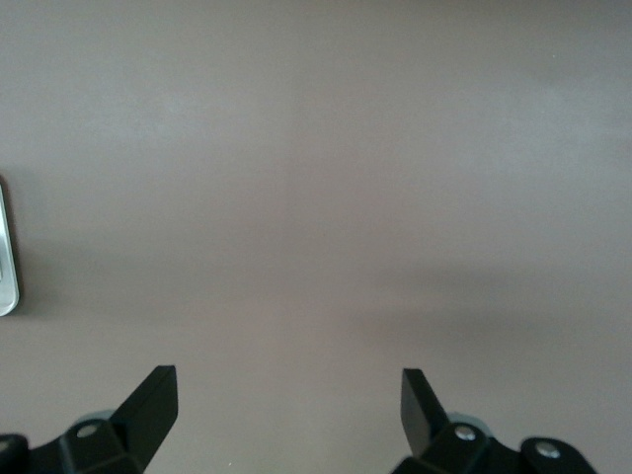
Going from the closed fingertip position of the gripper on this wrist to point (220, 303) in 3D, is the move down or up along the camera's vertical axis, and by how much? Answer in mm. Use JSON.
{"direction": "down", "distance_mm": 37}

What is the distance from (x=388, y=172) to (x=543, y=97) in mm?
238

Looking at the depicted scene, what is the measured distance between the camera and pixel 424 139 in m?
0.534

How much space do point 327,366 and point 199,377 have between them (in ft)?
0.648

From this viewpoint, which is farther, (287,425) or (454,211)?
(287,425)

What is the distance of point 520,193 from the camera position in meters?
0.548

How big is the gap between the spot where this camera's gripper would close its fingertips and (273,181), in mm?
407

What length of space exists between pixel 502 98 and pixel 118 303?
628mm

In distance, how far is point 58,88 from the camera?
518mm

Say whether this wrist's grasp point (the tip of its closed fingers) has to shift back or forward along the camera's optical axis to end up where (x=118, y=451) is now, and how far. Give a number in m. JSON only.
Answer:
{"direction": "back", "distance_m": 0.059}

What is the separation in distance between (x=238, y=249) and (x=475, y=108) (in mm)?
389

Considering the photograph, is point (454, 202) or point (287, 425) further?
point (287, 425)

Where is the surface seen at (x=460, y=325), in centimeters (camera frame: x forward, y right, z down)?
(57.9, 21.6, 13.2)

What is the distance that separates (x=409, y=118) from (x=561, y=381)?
47.4 cm

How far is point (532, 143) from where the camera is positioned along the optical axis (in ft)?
1.761

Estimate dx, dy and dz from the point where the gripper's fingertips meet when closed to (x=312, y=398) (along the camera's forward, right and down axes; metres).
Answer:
(0.432, 0.001, 0.190)

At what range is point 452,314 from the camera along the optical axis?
1.889 feet

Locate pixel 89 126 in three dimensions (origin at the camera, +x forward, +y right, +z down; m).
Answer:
(0.527, -0.319, -0.155)

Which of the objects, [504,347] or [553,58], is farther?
[504,347]

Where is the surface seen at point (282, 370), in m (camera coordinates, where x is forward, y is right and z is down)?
(0.588, -0.055, 0.204)

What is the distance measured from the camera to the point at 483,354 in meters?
0.587

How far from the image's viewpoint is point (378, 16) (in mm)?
508

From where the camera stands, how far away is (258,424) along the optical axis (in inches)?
23.70

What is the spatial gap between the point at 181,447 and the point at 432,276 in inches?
18.93

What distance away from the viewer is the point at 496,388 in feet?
1.956
